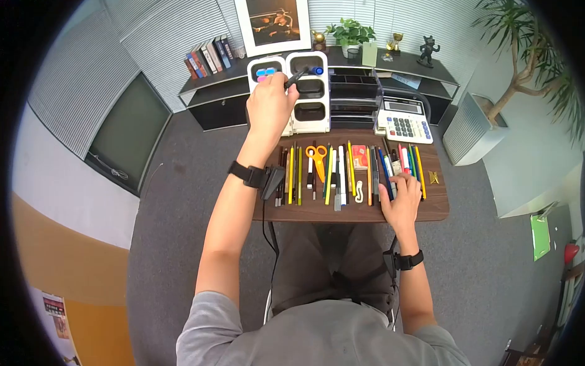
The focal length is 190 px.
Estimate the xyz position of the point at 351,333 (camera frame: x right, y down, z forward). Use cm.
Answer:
(9.7, 25.2, 23.6)

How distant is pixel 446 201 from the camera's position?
39.1 cm

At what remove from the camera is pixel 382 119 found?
503mm

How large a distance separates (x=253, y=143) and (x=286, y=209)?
0.656 feet

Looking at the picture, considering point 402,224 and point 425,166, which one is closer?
point 402,224

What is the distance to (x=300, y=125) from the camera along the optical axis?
0.524m

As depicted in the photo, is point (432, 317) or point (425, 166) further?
point (425, 166)

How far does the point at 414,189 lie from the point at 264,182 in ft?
1.071

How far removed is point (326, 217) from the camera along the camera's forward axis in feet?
1.411

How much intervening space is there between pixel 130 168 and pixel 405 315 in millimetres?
2151

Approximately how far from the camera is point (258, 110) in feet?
0.979

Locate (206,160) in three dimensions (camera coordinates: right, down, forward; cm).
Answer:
(-73.8, -19.6, 150.8)

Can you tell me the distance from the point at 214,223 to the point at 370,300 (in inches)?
17.96

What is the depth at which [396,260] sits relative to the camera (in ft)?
1.246

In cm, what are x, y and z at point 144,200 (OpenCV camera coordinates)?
(-149.3, 14.7, 148.5)

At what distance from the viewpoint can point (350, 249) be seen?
59.6cm

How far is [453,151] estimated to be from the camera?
1.067 meters

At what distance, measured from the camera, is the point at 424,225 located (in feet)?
3.289

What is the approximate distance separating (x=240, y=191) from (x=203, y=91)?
1.514 metres

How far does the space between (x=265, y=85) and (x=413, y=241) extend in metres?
0.435

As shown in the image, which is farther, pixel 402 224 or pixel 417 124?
pixel 417 124
